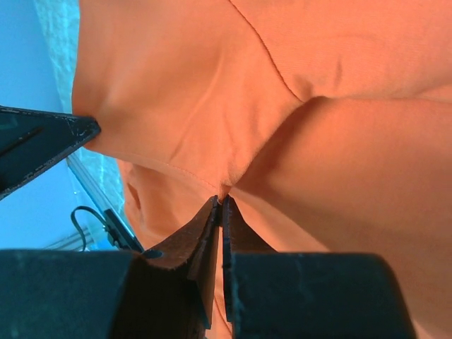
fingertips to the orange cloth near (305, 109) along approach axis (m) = 0.009
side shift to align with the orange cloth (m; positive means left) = -0.035
